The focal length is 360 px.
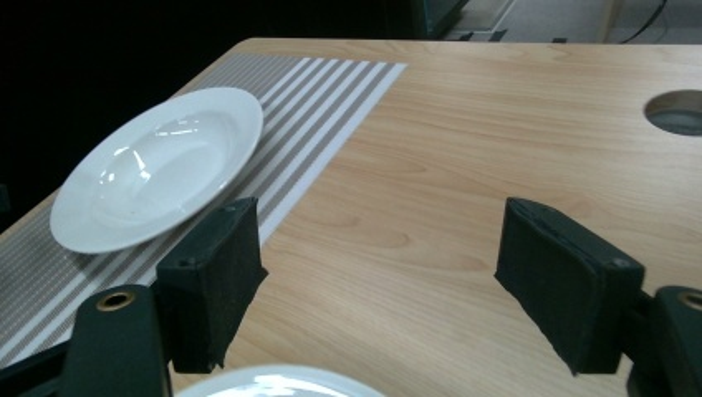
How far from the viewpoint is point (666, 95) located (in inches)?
10.12

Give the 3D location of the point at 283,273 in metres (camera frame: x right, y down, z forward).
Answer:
(-0.046, 0.052, 0.249)

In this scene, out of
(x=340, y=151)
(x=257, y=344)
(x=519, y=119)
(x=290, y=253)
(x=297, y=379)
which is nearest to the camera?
(x=297, y=379)

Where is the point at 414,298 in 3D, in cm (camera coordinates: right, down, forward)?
(3.8, 5.9, 21.1)

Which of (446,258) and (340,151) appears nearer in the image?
(446,258)

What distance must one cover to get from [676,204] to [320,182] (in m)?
0.232

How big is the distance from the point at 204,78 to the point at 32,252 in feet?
0.965

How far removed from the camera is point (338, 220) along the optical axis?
10.49 inches

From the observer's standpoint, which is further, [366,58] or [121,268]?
[366,58]

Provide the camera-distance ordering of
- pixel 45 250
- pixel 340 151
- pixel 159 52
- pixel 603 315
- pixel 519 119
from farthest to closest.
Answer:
1. pixel 159 52
2. pixel 45 250
3. pixel 340 151
4. pixel 519 119
5. pixel 603 315

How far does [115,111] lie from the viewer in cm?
96.4

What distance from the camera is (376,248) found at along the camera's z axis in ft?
0.791

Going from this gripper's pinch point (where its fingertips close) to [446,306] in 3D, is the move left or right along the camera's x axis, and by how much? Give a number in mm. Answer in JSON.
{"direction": "right", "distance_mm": 45}

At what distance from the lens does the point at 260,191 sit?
1.029 feet

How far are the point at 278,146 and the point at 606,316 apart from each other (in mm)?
316

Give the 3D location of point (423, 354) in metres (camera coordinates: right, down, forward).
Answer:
(0.038, 0.083, 0.190)

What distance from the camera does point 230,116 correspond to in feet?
1.188

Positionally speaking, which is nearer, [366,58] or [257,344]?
[257,344]

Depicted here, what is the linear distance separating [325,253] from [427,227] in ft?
0.237

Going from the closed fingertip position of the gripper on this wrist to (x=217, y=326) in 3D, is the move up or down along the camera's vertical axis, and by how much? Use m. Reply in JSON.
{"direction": "down", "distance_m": 0.019}

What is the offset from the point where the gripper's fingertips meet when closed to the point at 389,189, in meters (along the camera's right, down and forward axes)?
(0.021, -0.013, 0.160)

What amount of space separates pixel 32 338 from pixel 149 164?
0.181 m

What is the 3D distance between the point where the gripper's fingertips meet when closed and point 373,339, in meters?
0.116

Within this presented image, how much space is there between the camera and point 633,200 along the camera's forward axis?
211 mm

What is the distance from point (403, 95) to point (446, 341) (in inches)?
9.25

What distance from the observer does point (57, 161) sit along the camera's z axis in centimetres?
88.3

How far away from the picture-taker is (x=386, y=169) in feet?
0.943
